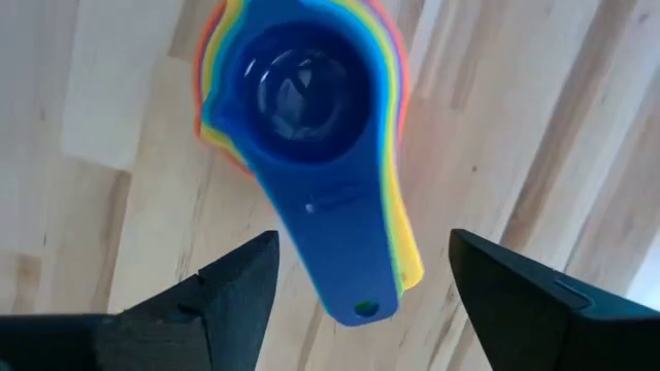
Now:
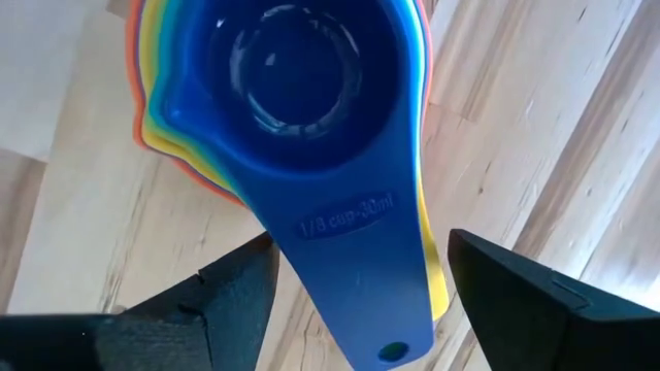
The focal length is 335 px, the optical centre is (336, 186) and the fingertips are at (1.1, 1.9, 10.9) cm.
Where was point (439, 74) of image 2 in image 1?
[428, 72]
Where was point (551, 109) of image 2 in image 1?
[530, 94]
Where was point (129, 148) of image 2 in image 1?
[189, 156]
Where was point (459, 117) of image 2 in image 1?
[448, 108]
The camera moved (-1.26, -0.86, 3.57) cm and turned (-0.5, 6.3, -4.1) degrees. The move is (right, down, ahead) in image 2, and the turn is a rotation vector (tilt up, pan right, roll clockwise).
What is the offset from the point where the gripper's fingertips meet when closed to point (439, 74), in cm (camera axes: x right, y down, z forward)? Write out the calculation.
Match in image 1: (428, 72)
Lens distortion: small
Corrected for the turn = (428, 72) rotated by (0.5, -6.3, 4.1) degrees = (397, 77)
Shift in x = 397 − 439 = -42 px
Pixels from centre = 397 − 336 = 61 px
Depth = (focal length × move right − pixels from centre × move ahead) / shift = (335 × (-1.26) − 61 × 3.57) / (-42) = (-422.1 − 217.77) / (-42) = -639.87 / (-42) = 15.2 cm
Right of the camera = (x − centre x) × depth / focal length = (439 − 336) × 15.2 / 335 = 4.7 cm
Down from the camera = (y − centre y) × depth / focal length = (74 − 186) × 15.2 / 335 = -5.1 cm
From the fingertips = (right, down, depth) − fingertips = (4.7, -5.1, 15.2) − (1.1, 1.9, 10.9) = (3.6, -7.0, 4.3) cm
Would closing now pinch that exact spot? no
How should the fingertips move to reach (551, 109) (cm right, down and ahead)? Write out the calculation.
Match in image 1: (530, 94)
Lens distortion: small
Corrected for the turn = (530, 94) rotated by (0.5, -6.3, 4.1) degrees = (490, 108)
Shift in x = 490 − 551 = -61 px
Pixels from centre = 490 − 336 = 154 px
Depth = (focal length × move right − pixels from centre × move ahead) / shift = (335 × (-1.26) − 154 × 3.57) / (-61) = (-422.1 − 549.78) / (-61) = -971.88 / (-61) = 15.9 cm
Right of the camera = (x − centre x) × depth / focal length = (551 − 336) × 15.9 / 335 = 10.2 cm
Down from the camera = (y − centre y) × depth / focal length = (109 − 186) × 15.9 / 335 = -3.7 cm
From the fingertips = (right, down, depth) − fingertips = (10.2, -3.7, 15.9) − (1.1, 1.9, 10.9) = (9.1, -5.6, 5.0) cm
Would closing now pinch that exact spot? no
